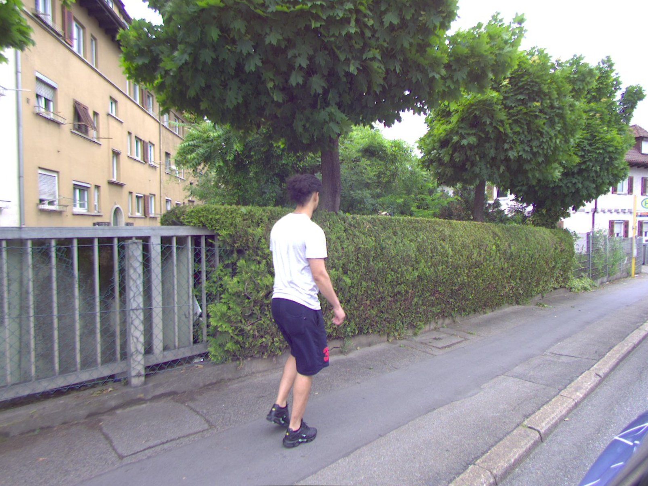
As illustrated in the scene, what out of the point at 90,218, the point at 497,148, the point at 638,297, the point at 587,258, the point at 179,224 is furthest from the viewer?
the point at 90,218

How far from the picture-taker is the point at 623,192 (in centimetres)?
2751

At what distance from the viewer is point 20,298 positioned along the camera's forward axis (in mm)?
2707

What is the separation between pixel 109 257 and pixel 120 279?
21 centimetres

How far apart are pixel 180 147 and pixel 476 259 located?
983 centimetres

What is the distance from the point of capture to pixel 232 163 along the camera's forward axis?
509 inches

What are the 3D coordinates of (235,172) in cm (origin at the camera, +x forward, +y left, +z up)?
(1283, 288, 218)

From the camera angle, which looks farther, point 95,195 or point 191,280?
point 95,195

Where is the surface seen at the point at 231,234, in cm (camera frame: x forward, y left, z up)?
(361, 85, 8)

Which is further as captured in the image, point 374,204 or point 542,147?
point 374,204

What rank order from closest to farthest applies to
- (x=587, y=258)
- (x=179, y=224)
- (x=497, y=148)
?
(x=179, y=224), (x=497, y=148), (x=587, y=258)

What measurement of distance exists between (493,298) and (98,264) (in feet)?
21.7

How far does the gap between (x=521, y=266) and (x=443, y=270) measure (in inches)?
119

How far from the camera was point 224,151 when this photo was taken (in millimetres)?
12975

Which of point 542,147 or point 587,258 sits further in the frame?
point 587,258

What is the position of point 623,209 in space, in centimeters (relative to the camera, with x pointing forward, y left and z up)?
(2780, -1992, 215)

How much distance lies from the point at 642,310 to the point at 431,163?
528 cm

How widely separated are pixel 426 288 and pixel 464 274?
109cm

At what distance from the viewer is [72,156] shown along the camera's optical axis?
14498 mm

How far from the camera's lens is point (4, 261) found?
258cm

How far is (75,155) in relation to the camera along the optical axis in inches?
580

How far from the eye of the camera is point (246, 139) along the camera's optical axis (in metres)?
5.05

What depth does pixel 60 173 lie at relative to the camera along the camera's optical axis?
1365cm
